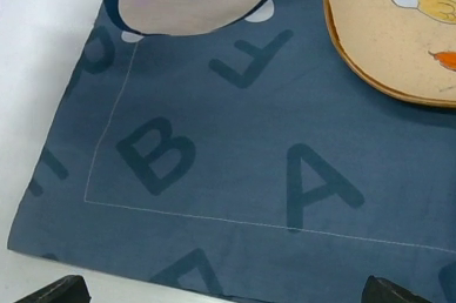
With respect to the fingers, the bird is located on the right.
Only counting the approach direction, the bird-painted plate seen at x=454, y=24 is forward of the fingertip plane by two hundred eleven millimetres.
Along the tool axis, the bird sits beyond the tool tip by two hundred twenty-eight millimetres.
